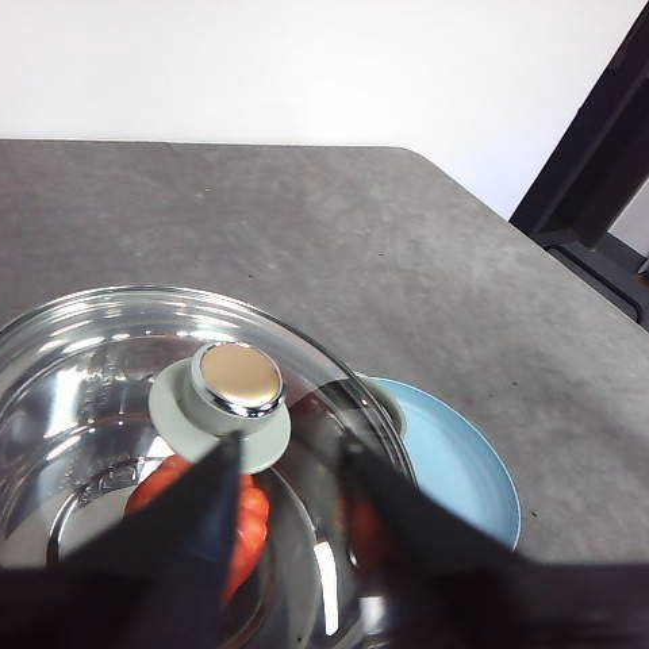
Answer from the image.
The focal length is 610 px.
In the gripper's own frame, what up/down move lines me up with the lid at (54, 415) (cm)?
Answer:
Move 9.7 cm down.
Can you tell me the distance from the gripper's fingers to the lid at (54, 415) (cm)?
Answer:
My estimate: 25.3 cm.
